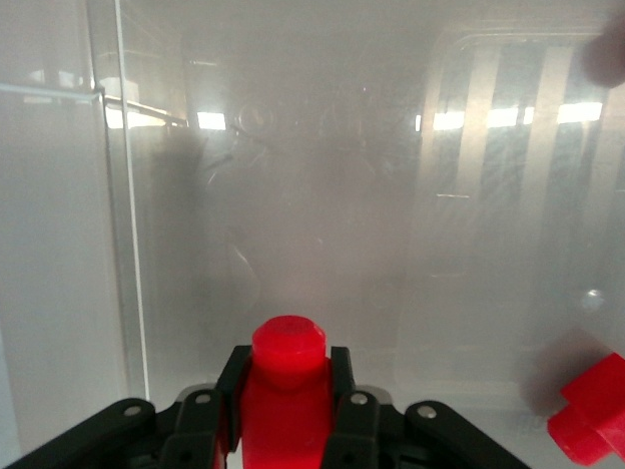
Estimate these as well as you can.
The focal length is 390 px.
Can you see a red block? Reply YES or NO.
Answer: YES
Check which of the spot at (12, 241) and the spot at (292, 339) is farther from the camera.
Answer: The spot at (12, 241)
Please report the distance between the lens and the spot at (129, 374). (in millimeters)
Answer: 225 millimeters
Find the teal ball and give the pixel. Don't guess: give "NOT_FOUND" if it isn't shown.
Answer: NOT_FOUND
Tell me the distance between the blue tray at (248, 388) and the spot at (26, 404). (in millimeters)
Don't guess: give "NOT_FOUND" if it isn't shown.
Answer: NOT_FOUND
